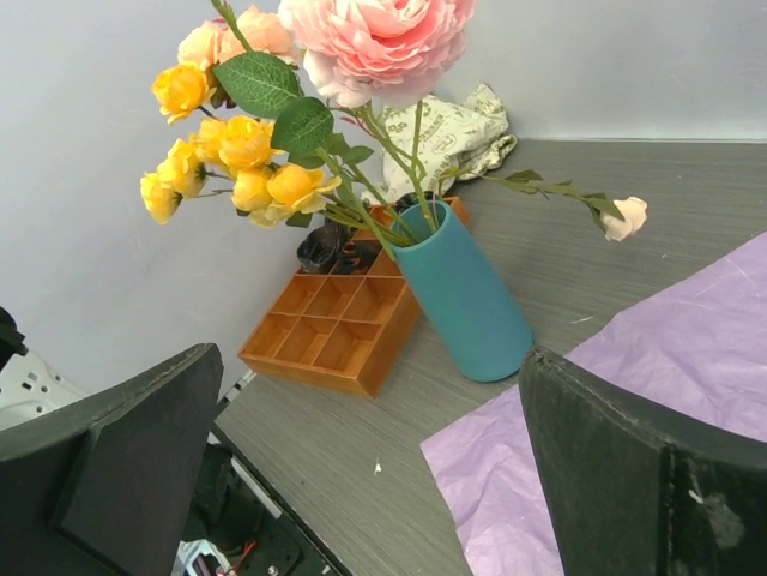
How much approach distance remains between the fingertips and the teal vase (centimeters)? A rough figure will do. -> around 25 cm
